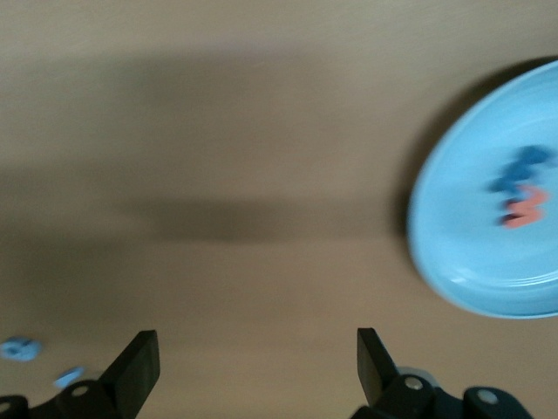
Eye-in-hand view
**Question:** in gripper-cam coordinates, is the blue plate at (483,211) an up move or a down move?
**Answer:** up

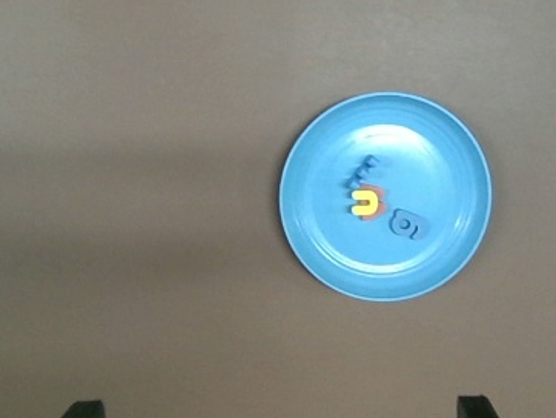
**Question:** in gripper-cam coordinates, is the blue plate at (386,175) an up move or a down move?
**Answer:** up

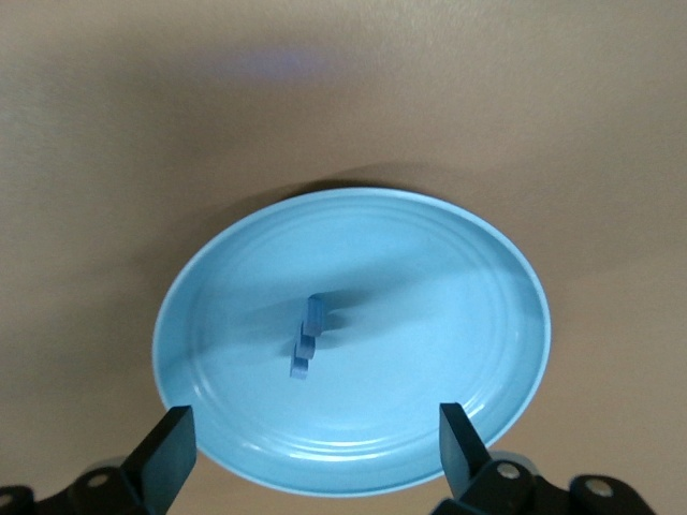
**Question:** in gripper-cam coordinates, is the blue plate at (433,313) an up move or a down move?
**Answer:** up

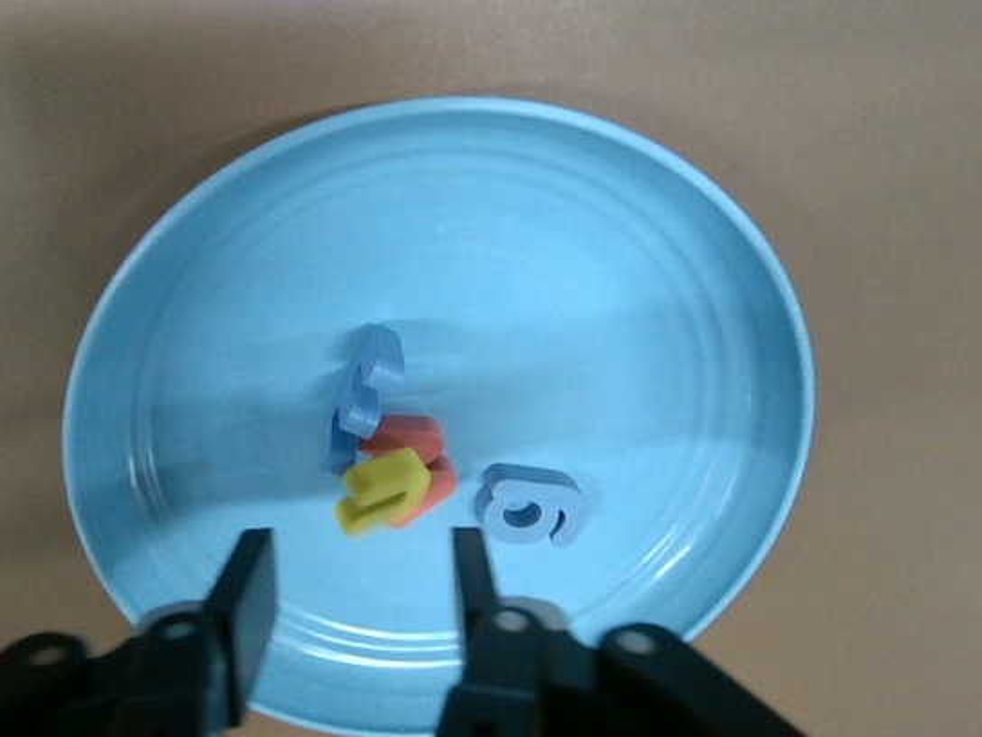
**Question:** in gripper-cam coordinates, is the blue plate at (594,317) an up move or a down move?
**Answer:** up

